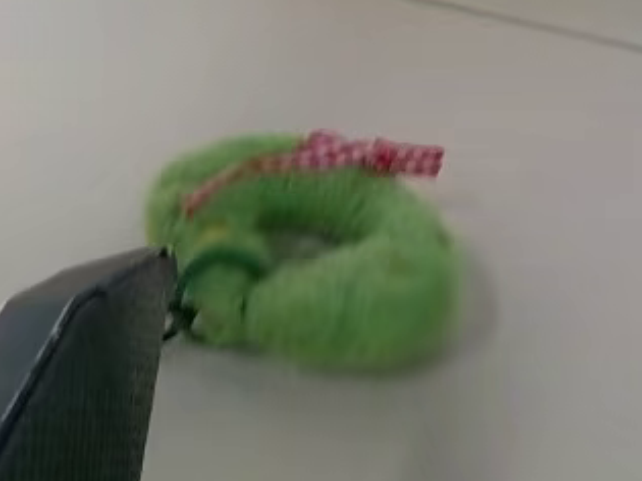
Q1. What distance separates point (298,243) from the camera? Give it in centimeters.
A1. It's about 19.3 centimetres away.

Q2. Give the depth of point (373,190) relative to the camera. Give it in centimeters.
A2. Close to 18.8 centimetres.

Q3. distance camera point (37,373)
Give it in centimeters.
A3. It's roughly 6.7 centimetres from the lens.

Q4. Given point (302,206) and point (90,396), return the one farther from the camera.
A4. That would be point (302,206).

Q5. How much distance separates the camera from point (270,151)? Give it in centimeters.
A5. 19.4 centimetres, roughly.

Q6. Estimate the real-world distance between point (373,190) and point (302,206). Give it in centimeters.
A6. The distance is about 1.7 centimetres.

